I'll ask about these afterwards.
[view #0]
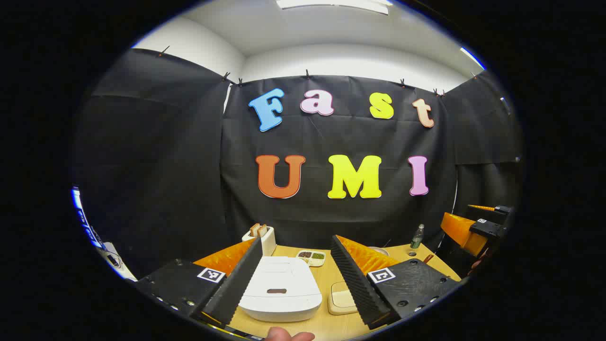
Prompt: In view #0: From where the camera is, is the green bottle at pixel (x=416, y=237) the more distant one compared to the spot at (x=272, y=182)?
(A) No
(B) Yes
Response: (A)

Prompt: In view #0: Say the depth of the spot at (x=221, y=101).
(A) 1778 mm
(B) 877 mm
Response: (B)

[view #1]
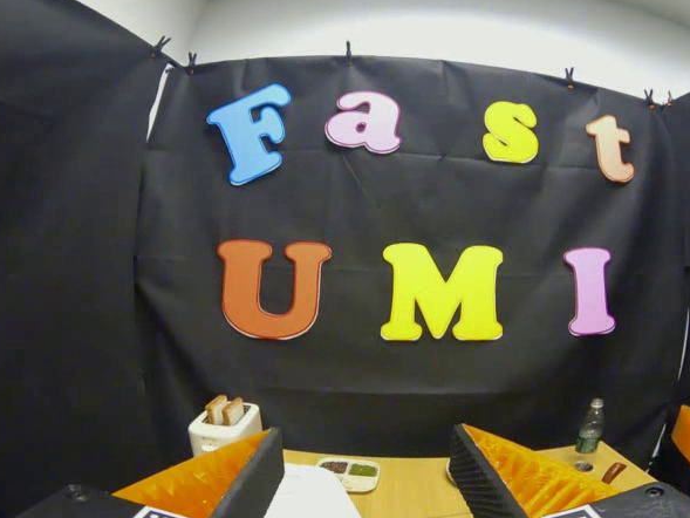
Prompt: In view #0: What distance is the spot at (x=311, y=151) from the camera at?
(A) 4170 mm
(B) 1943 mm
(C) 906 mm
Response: (C)

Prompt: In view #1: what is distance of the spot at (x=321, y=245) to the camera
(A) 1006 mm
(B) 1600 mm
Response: (A)

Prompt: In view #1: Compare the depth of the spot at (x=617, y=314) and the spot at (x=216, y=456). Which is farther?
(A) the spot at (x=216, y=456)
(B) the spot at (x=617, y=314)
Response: (B)

